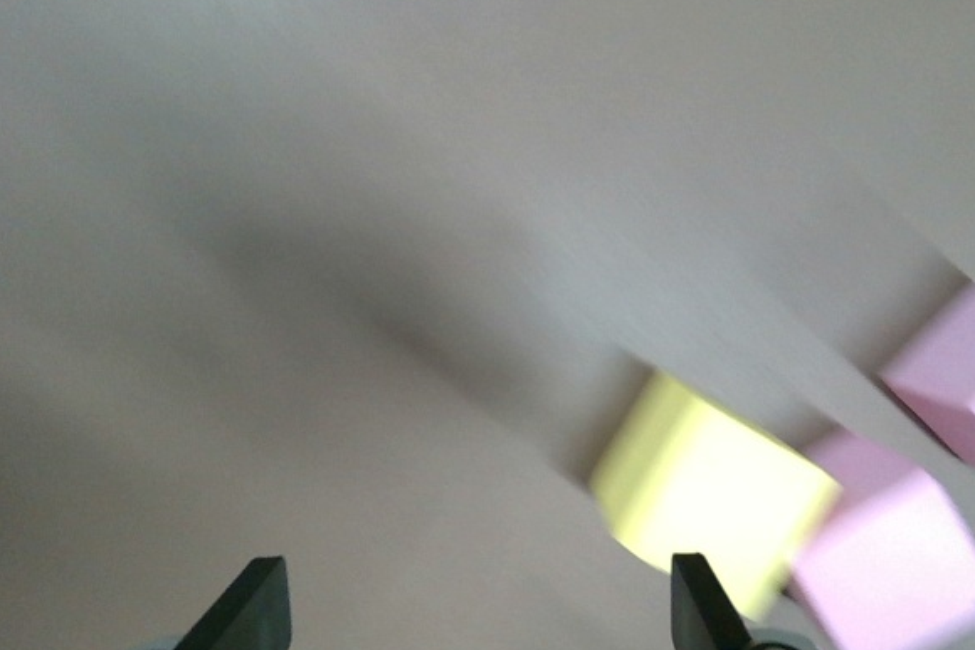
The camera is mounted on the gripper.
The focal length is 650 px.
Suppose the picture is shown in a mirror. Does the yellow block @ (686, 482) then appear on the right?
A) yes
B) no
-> B
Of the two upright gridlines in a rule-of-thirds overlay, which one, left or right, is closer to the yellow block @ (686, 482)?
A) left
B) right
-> B
